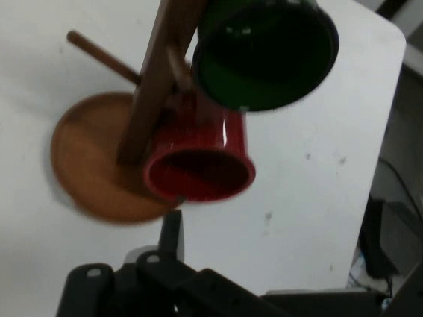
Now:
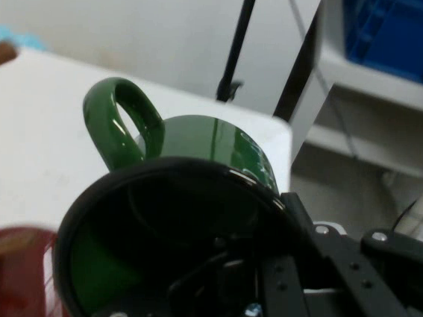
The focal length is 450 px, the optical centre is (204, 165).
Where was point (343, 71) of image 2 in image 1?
out of view
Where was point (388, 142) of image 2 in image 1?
out of view
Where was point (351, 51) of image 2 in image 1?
out of view
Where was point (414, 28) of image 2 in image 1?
out of view
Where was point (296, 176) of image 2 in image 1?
hidden
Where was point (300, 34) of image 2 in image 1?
out of view
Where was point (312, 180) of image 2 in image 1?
hidden
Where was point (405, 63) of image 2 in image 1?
out of view
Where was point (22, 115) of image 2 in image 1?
out of view
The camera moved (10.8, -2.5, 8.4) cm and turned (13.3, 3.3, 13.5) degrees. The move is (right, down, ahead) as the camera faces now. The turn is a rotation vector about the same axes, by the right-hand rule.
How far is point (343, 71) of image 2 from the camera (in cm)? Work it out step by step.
Same point in image 1: out of view, so can't triangulate
Depth by eye ≈ 103.7 cm
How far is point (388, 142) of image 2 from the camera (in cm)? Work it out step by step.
Same point in image 1: out of view, so can't triangulate
Depth by eye ≈ 126.3 cm
